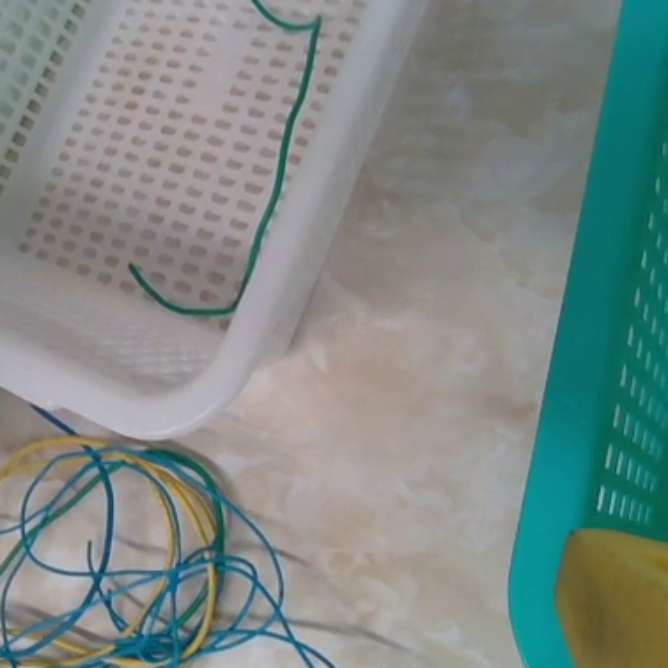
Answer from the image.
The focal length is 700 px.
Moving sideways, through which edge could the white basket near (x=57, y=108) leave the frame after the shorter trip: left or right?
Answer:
left
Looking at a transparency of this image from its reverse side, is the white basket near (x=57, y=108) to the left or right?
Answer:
right
